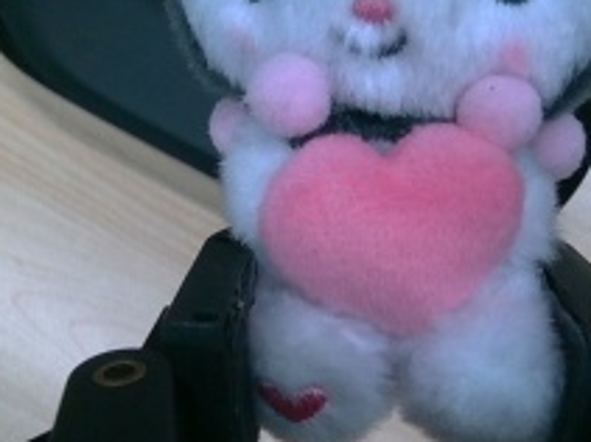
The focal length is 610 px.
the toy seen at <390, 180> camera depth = 0.073 m
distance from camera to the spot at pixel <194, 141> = 0.290 m
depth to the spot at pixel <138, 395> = 0.067 m
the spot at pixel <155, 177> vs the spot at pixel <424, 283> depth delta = 0.221 m
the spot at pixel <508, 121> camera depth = 0.074 m
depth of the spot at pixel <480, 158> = 0.073 m
